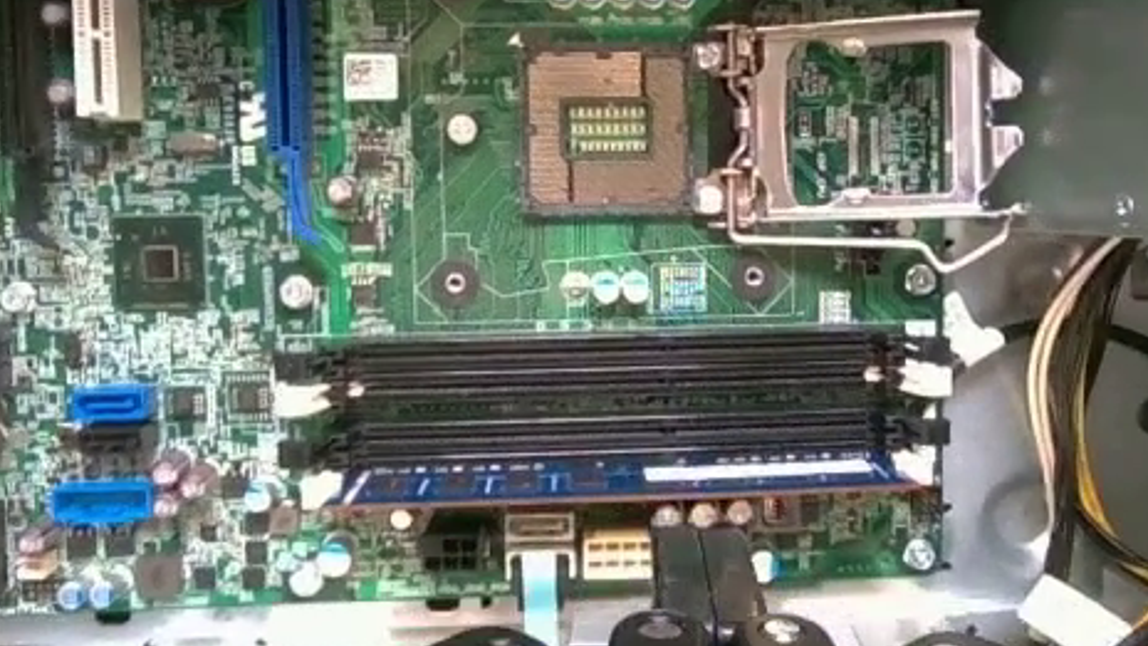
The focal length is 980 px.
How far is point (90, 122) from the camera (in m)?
0.23
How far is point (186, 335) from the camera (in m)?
0.24
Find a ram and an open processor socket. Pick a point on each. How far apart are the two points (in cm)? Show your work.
Ram: at (629, 473), depth ~ 23.3 cm
Open processor socket: at (602, 122), depth ~ 24.2 cm
Difference across the image ~ 8.5 cm
Depth difference = 24.2 - 23.3 = 0.9 cm
Total distance = sqrt(difference across the image**2 + depth difference**2) = sqrt(8.5**2 + 0.9**2) = 8.5 cm
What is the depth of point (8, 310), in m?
0.23
